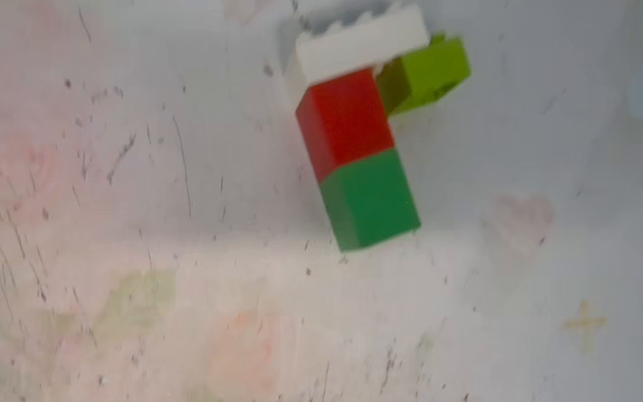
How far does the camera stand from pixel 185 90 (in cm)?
22.5

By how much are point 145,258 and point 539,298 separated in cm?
22.7

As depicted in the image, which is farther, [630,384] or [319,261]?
[630,384]

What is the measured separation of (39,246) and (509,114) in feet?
0.909

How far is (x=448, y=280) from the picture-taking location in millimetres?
250

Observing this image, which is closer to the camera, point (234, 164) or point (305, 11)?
point (234, 164)

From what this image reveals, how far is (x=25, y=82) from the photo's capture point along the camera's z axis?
20.1 cm

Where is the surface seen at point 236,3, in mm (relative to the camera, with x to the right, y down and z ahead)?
(-50, -103, 242)

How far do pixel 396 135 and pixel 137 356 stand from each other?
186mm

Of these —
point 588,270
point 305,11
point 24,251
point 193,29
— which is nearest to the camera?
point 24,251

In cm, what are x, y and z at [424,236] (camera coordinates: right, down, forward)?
(5.6, 2.1, 25.0)

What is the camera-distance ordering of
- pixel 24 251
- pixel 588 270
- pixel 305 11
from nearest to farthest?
pixel 24 251
pixel 305 11
pixel 588 270

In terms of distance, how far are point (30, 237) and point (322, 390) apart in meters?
0.178

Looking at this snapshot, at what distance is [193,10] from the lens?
0.234 meters

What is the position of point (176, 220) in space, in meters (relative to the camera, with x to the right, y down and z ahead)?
(-0.079, 0.010, 0.212)

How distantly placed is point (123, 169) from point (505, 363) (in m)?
0.239

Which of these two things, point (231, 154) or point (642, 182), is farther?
point (642, 182)

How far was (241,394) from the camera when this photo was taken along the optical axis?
20.6cm

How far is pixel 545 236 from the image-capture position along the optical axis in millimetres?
271

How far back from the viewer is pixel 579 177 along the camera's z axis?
0.284 meters

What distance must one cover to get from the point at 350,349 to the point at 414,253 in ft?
0.206

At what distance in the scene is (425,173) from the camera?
0.257 metres

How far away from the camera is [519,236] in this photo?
0.875 feet
